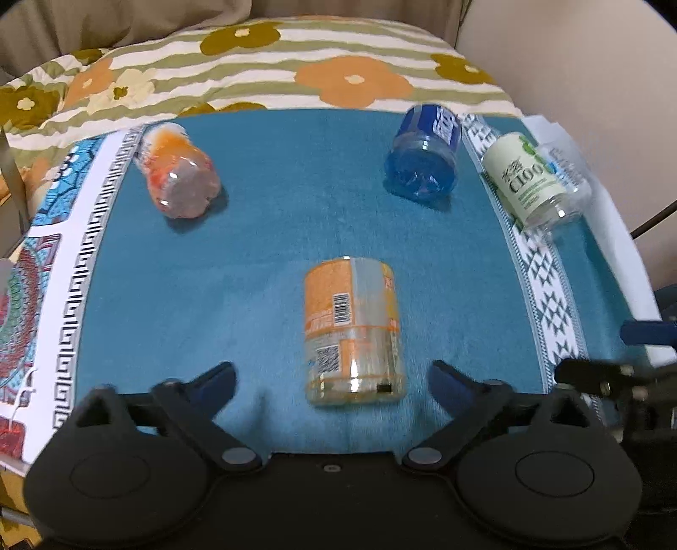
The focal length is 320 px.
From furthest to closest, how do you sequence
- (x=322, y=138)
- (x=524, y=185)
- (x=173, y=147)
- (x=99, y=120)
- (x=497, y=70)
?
(x=497, y=70) > (x=99, y=120) > (x=322, y=138) > (x=524, y=185) > (x=173, y=147)

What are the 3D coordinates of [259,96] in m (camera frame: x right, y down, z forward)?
(-0.168, -0.453, 0.610)

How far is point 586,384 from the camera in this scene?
0.371 ft

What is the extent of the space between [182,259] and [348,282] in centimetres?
14.8

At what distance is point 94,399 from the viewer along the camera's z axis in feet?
0.243

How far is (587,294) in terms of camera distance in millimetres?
254

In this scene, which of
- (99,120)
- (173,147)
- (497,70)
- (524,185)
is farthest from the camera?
(497,70)

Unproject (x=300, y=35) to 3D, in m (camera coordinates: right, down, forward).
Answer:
(-0.100, -0.795, 0.728)

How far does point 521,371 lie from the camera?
0.221 metres

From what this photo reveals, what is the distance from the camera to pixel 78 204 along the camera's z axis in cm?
25.3

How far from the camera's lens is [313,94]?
622 mm

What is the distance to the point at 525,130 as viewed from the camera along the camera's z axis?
359mm

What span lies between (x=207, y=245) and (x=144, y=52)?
104.0cm

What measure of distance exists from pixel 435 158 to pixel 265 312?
18.1 centimetres

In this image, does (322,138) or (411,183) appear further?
(322,138)

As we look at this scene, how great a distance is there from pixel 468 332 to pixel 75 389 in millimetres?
323

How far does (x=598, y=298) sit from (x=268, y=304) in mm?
335

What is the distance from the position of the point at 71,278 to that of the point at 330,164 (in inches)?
10.84

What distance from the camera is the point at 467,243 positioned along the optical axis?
10.40 inches

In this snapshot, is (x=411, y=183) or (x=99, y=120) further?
(x=99, y=120)

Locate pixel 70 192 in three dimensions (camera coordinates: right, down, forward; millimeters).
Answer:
(-305, -117, 259)

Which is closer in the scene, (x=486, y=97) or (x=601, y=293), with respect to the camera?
(x=601, y=293)

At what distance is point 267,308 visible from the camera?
0.227 metres
